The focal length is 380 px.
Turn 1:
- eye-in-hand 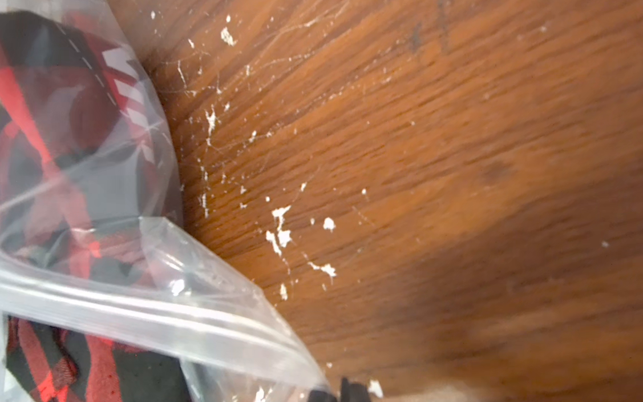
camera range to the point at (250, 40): 7.1 inches
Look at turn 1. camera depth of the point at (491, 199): 4.5 inches
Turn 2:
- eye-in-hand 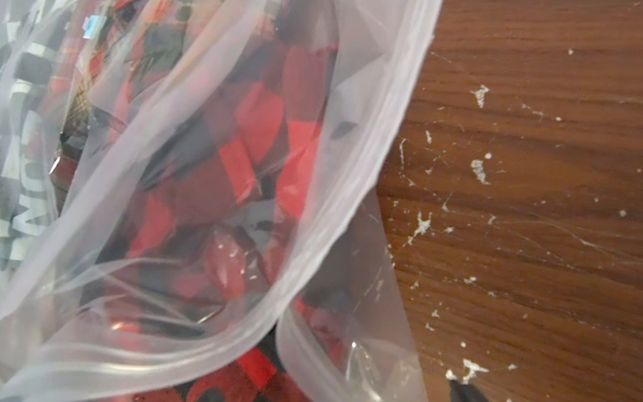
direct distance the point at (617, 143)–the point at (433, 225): 3.5 inches
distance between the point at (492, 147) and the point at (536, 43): 2.2 inches
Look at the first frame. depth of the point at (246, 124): 7.0 inches
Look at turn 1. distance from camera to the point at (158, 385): 7.0 inches
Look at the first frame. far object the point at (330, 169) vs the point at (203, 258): the point at (203, 258)
